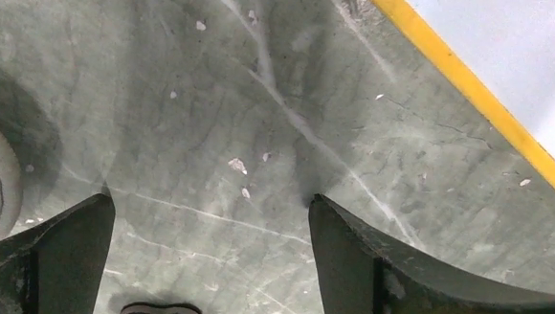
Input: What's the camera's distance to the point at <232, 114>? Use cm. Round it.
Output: 13 cm.
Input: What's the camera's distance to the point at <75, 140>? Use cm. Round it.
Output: 13 cm.
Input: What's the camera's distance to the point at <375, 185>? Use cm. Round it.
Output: 15 cm.
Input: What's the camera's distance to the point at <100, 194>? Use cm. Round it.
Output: 13 cm.
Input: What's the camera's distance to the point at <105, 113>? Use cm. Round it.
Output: 12 cm.
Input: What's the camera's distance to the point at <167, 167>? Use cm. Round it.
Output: 14 cm.
